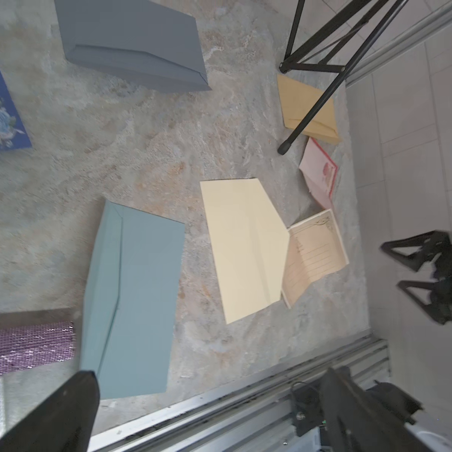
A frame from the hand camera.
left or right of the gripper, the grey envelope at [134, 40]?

Left.

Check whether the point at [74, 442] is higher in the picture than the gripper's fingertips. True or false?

False.

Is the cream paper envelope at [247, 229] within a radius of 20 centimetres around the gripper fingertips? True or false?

False.

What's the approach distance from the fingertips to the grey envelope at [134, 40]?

Approx. 37.9 centimetres.

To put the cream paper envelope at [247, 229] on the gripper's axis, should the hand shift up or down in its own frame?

Down.

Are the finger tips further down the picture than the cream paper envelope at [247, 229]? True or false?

True.

